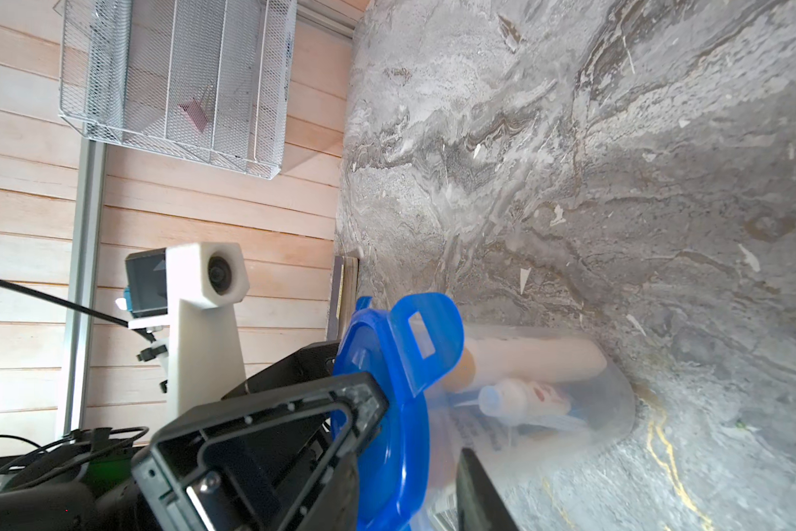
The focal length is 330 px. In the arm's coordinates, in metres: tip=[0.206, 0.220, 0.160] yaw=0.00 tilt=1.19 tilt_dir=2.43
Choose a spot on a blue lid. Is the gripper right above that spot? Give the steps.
Blue lid: at (404, 343)
Where the gripper would land: (681, 422)
Offset right in the image ~ -0.015 m
Offset up in the image ~ 0.034 m
Image right, in the arm's axes = (cos(yaw), sin(yaw)) = (cos(0.00), sin(0.00)) = (1.000, 0.000)
Image up, in the arm's axes = (-sin(yaw), cos(yaw)) = (0.000, 1.000)
Move = offset right * image right + offset up * image up = -0.015 * (1.000, 0.000) + 0.034 * (0.000, 1.000) = (-0.015, 0.034) m
Target = tip + move = (0.206, 0.220) + (-0.015, 0.034) = (0.191, 0.254) m
Distance to move = sqrt((-0.015)**2 + 0.034**2) = 0.037 m
Lined up (within 0.02 m)? 0.037 >= 0.02, so no
